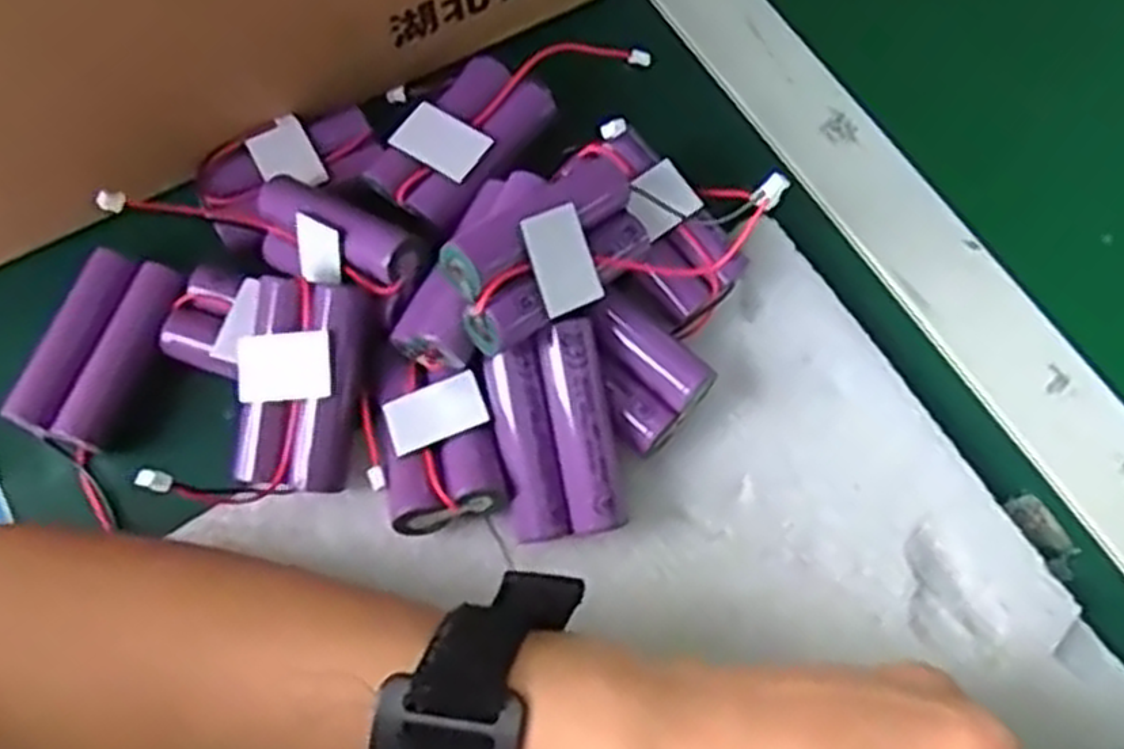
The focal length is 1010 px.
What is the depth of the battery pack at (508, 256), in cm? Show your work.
Endpoints: (456, 289), (630, 180)
True span ≈ 6.3 cm
Apparent span = √((630 − 456)² + (289 − 180)²) = 205 px
Distance = focal length × true span ÷ apparent span = 1010 × 6.3 ÷ 205 = 31.0 cm
